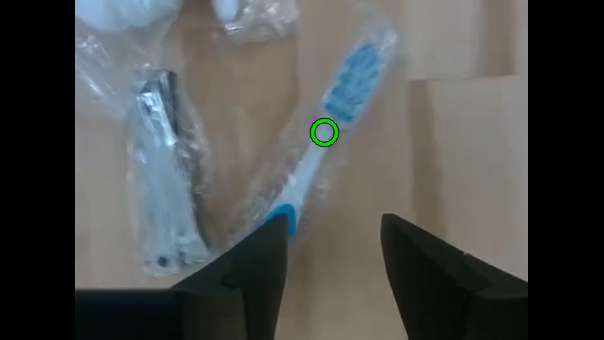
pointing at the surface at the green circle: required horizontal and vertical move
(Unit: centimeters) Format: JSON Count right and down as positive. {"right_cm": -1, "down_cm": -3}
